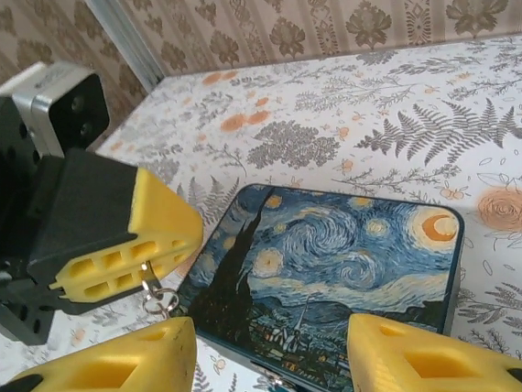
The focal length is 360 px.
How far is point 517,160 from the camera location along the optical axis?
31.0 cm

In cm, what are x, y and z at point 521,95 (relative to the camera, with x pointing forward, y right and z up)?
(35.8, 26.7, 10.3)

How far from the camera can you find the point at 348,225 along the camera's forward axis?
0.790 feet

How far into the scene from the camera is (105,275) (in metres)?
0.15

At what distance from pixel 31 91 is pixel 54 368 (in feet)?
0.54

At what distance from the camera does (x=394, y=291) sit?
0.655ft

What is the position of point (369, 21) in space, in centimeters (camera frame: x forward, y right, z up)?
(52.9, 16.3, 26.1)

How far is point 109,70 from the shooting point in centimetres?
75.3

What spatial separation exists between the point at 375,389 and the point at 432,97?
408 mm

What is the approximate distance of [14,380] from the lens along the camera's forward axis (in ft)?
0.21

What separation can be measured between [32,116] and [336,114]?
35.2 centimetres

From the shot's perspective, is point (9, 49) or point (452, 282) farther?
point (9, 49)

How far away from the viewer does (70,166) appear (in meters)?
0.15

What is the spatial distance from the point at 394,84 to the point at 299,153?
15.4 cm

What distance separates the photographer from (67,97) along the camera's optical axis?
187 millimetres

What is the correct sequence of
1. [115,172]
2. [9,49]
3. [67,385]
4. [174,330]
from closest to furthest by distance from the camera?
[67,385] → [174,330] → [115,172] → [9,49]

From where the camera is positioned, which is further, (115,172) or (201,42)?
(201,42)

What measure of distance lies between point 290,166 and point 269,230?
169 millimetres

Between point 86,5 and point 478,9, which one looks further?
point 86,5

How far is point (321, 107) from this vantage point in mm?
476

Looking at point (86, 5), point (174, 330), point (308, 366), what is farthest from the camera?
point (86, 5)

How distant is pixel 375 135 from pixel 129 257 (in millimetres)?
324

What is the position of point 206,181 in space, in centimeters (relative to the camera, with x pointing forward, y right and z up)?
(46.4, -7.0, 1.8)
